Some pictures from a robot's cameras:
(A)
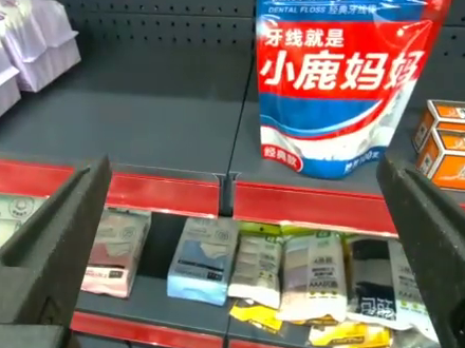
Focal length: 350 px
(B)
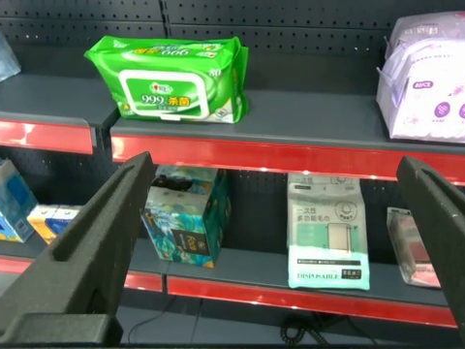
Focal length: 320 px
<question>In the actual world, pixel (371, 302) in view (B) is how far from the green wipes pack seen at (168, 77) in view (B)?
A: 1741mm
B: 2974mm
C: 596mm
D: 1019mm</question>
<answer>C</answer>
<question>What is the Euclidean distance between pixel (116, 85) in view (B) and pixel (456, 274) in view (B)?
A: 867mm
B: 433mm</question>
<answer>B</answer>
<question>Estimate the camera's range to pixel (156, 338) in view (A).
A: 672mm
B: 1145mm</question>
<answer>A</answer>
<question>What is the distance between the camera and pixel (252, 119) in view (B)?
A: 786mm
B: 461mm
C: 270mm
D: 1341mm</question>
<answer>B</answer>
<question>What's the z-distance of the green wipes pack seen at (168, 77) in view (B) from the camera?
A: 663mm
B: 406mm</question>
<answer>B</answer>
